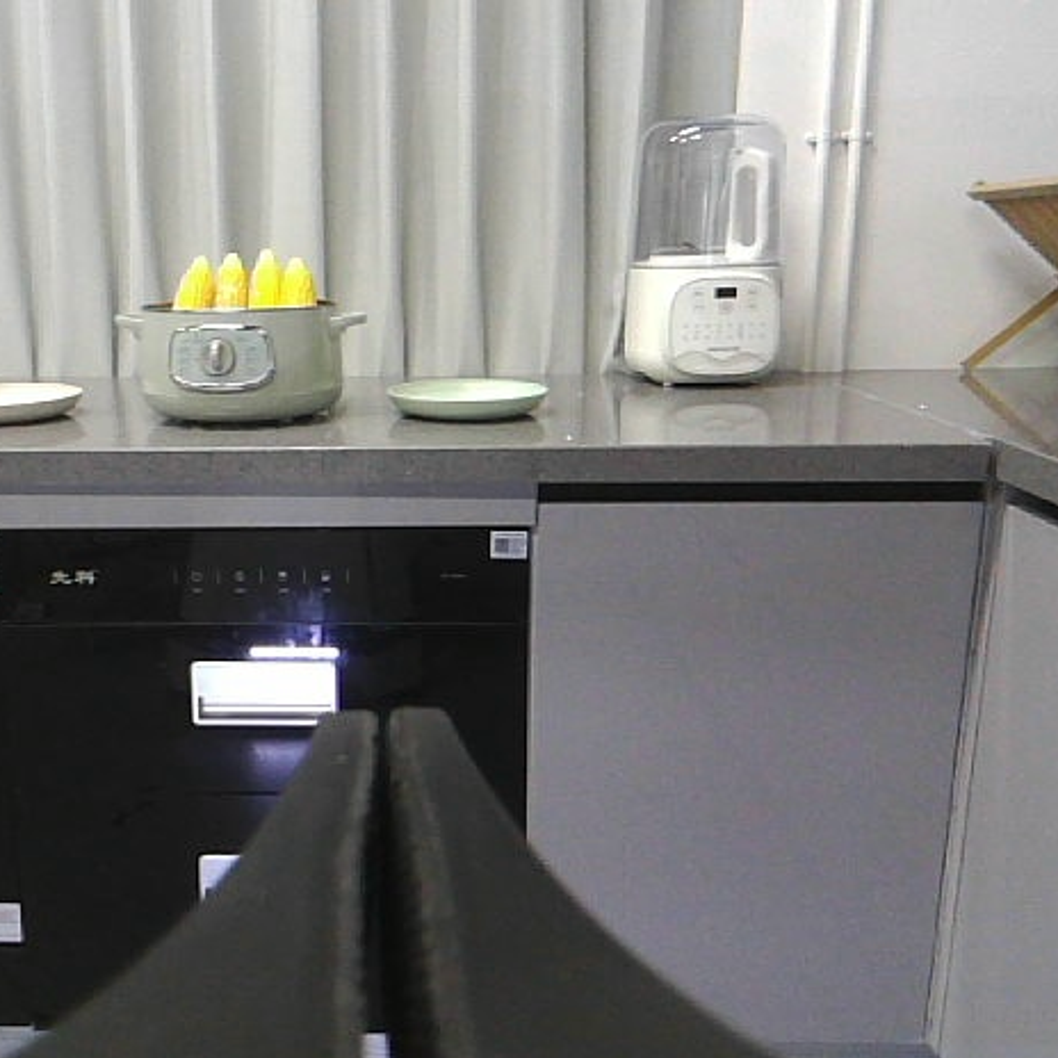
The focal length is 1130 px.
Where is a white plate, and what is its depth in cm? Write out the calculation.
Position in the image: (505, 404)
Edge pixels: (393, 400), (541, 400)
Apparent size = 541 - 393 = 148 px
True size ~ 17.5 cm
Depth = focal length * true size / apparent size = 1130 * 17.5 / 148 = 133.6 cm
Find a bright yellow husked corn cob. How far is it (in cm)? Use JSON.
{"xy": [235, 286], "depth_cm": 143.8}
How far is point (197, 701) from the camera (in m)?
1.275
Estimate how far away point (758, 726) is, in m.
1.251
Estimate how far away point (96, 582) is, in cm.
124.4
